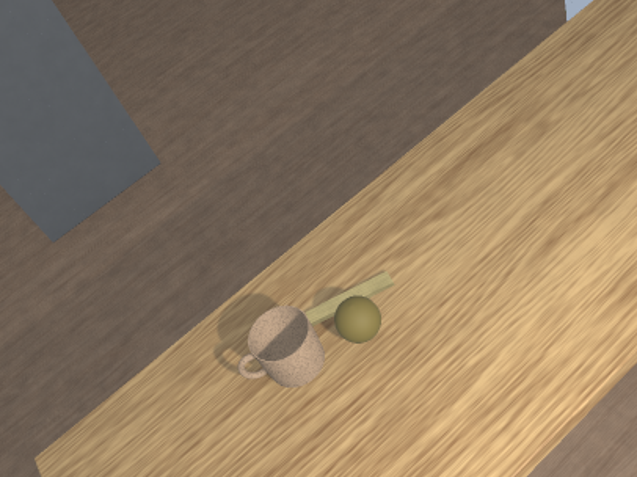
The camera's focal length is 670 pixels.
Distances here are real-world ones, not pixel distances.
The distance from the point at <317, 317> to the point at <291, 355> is 0.12 m.
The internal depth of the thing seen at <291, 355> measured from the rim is 0.07 m.
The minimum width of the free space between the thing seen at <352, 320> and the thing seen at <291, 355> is 0.03 m.
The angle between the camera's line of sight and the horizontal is 44 deg.
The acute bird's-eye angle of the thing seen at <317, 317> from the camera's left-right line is 19 deg.
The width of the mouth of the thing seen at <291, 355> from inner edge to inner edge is 0.09 m.
